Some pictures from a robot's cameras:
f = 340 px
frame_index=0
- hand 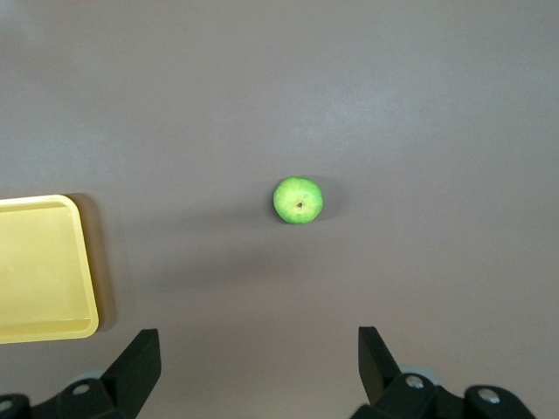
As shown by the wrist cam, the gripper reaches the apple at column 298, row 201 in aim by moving up.
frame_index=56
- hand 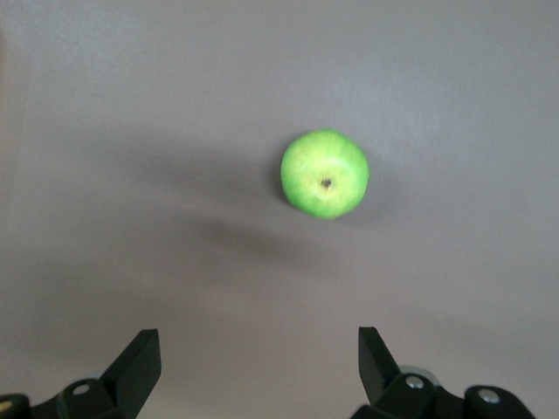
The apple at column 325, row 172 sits 14.5 centimeters from the gripper's fingertips.
